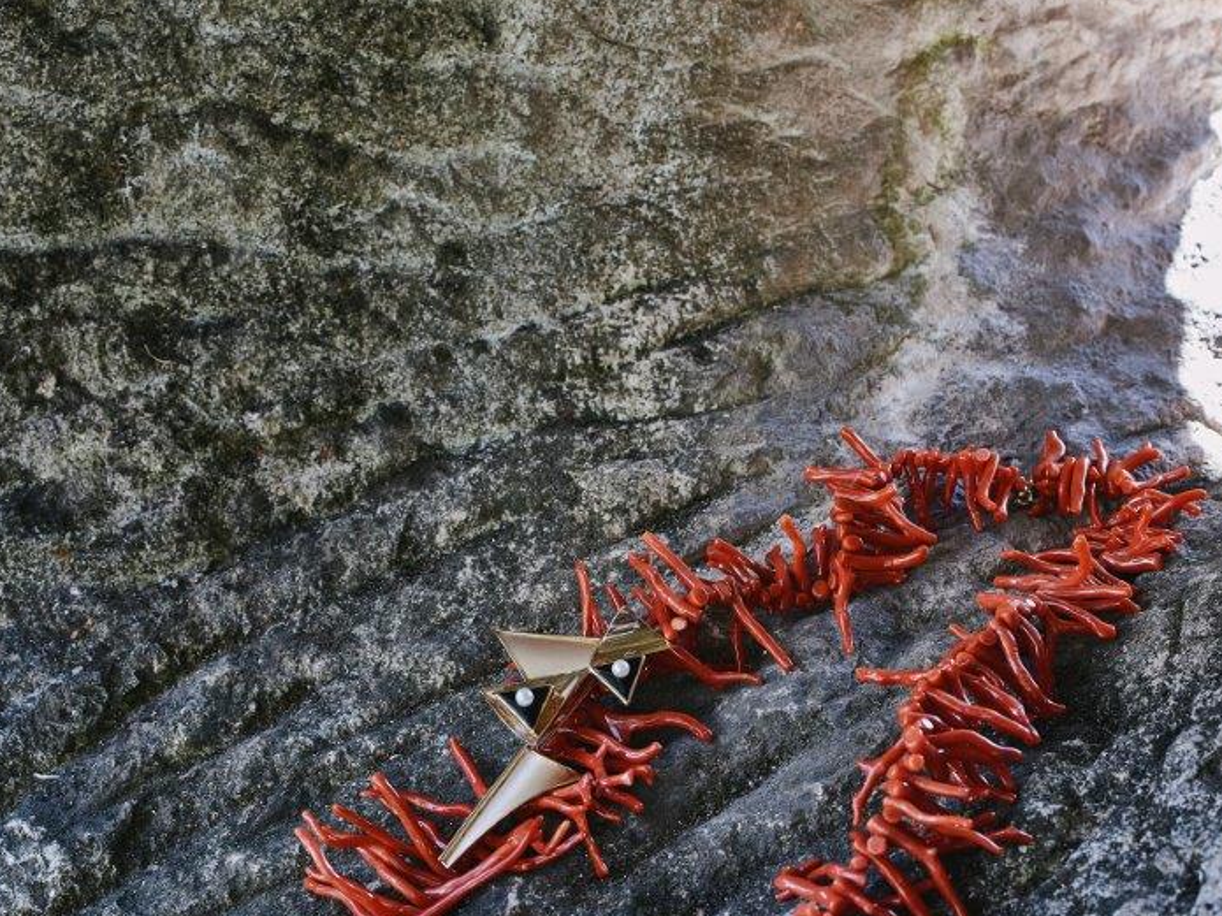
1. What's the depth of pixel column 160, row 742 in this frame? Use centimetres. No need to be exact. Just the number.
53
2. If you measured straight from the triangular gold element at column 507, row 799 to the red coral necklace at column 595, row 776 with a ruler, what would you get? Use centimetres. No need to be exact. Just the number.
2
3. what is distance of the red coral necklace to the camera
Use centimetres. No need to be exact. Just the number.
50
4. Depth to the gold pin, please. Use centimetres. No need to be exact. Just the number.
50
